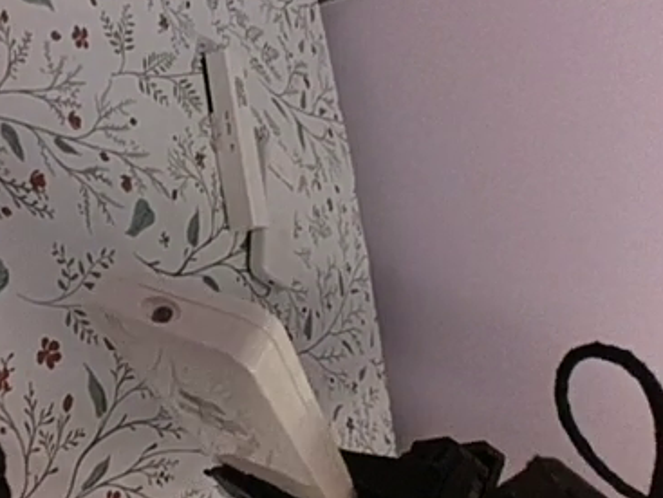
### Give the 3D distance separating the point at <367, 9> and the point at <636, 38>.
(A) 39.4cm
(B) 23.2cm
A

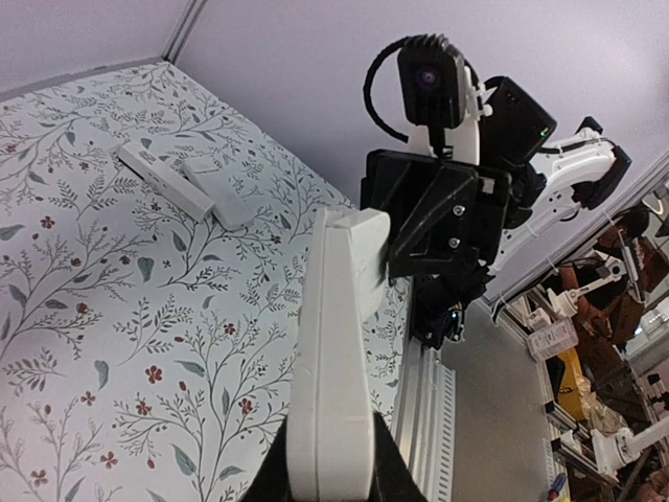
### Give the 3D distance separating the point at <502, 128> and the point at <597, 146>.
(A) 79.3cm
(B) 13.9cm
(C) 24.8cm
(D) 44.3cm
C

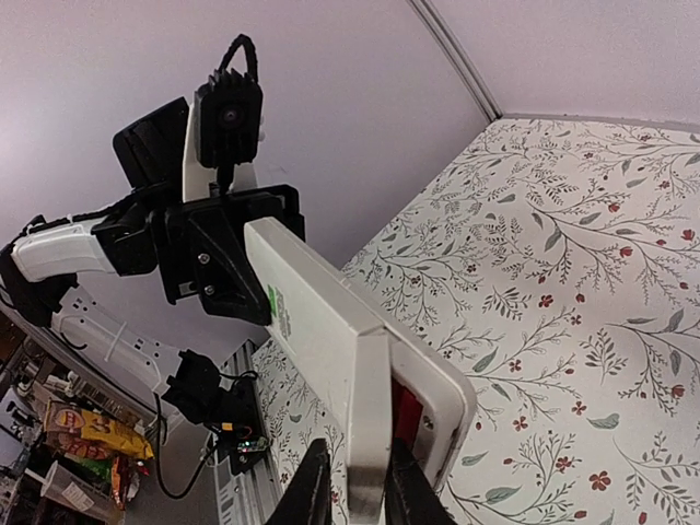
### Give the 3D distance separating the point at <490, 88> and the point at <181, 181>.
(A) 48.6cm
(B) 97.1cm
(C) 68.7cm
C

